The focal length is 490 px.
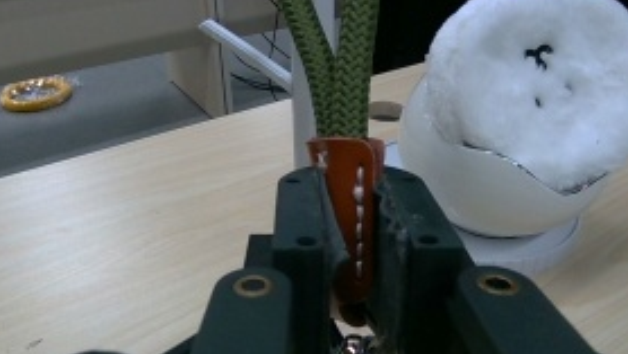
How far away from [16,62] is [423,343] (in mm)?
1568

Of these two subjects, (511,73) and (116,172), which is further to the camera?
(116,172)

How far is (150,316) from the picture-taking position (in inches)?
11.39

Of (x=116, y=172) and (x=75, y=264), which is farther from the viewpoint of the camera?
(x=116, y=172)

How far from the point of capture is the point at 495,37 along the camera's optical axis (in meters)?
0.278

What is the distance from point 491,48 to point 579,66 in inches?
2.60

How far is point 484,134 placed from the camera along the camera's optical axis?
0.273 m

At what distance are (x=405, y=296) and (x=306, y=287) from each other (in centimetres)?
1.6

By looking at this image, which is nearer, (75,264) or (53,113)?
(75,264)

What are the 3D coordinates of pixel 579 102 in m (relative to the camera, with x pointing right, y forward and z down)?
(0.161, 0.297, -0.045)

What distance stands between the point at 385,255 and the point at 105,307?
0.256 m

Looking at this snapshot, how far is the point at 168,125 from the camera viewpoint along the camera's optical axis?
1817 mm

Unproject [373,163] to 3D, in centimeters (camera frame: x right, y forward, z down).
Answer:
(1.2, 10.1, -0.3)

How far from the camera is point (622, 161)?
291 mm

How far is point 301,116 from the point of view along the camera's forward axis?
239 mm

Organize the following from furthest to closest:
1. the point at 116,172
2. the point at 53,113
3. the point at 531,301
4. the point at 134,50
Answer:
the point at 53,113, the point at 134,50, the point at 116,172, the point at 531,301

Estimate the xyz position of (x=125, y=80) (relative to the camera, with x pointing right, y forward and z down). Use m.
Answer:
(-0.835, 2.156, -0.430)

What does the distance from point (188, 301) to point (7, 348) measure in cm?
10.0

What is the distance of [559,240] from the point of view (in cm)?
33.1

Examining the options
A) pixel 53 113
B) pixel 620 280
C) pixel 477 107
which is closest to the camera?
pixel 477 107

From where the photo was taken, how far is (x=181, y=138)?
0.472 m

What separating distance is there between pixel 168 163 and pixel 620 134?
34.3 cm

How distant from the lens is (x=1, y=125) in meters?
1.785
